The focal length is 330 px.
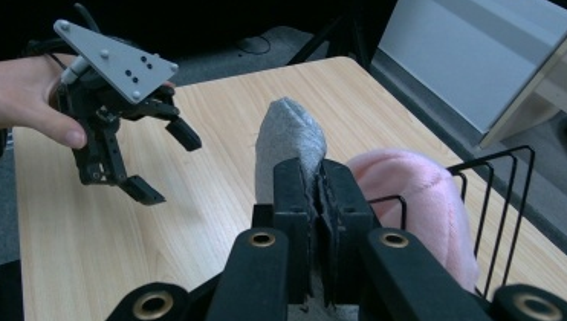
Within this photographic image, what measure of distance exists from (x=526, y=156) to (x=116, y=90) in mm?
1695

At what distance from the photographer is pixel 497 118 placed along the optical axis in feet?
4.460

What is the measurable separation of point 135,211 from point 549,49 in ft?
4.524

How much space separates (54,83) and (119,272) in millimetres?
197

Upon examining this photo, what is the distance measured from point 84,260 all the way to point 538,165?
1.706 m

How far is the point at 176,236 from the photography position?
1.249 ft

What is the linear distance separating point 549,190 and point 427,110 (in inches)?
23.12

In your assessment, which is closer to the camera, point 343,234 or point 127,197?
point 343,234

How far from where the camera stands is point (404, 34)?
1621 millimetres

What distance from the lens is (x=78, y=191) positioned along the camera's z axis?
0.401 meters

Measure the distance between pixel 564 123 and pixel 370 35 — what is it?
1.088m

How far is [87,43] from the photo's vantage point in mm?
236

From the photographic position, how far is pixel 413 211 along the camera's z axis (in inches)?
9.00

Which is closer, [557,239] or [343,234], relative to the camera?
[343,234]

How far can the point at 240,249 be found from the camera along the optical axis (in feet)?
0.218

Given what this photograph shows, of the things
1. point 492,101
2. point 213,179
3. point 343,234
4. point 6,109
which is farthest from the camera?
point 492,101

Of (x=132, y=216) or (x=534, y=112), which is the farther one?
(x=534, y=112)

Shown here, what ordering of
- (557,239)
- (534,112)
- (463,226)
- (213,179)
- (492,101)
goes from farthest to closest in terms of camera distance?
(534,112) > (492,101) > (557,239) > (213,179) > (463,226)

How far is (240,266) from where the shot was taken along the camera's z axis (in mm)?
62

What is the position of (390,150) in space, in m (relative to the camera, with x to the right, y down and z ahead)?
(0.081, -0.007, 0.252)

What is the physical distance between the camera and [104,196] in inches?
15.81

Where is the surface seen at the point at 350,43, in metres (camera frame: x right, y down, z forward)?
(0.318, -0.553, 1.579)

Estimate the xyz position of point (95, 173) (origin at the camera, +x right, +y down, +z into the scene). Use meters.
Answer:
(-0.157, 0.011, 0.274)
